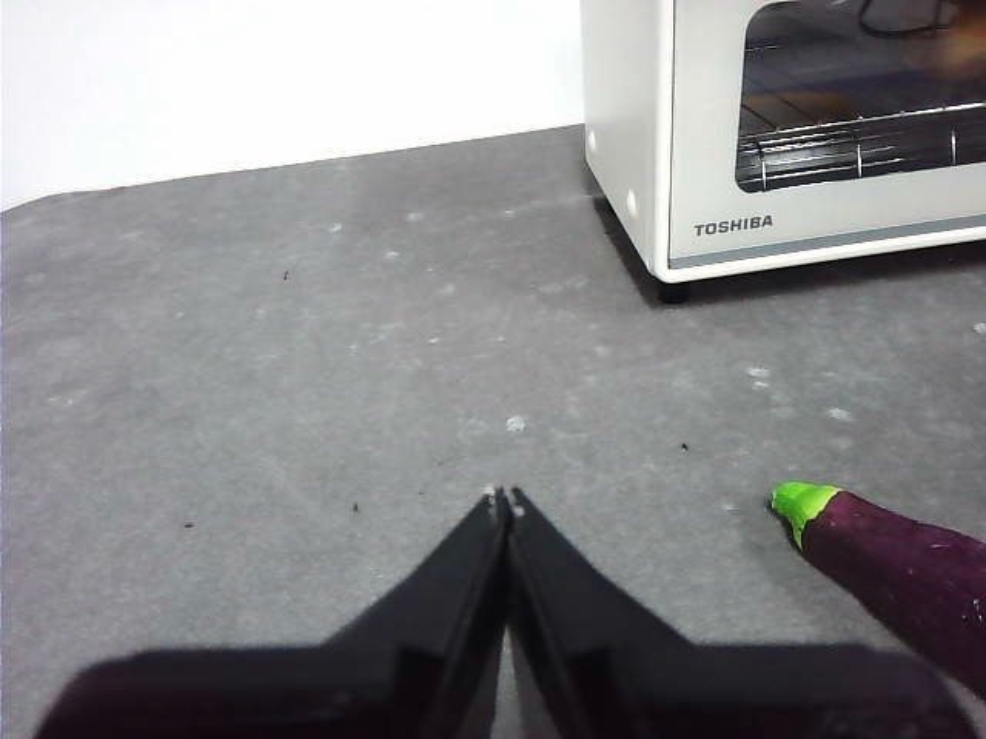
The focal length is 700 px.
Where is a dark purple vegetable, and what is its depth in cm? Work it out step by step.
Position in the image: (909, 571)
Opposite edges: (867, 610), (929, 524)
Size in pixels = sqrt((929 - 867)^2 + (610 - 524)^2) = 106 px
Real size ≈ 3.5 cm
Distance from the camera = focal length * real size / size in pixels = 700 * 3.5 / 106 = 23.1 cm
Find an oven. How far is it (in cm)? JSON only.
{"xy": [724, 137], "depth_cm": 34.2}
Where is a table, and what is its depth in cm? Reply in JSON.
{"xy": [310, 384], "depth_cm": 38.7}
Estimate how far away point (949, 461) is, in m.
0.288
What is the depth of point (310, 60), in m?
0.676
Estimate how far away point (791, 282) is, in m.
0.417
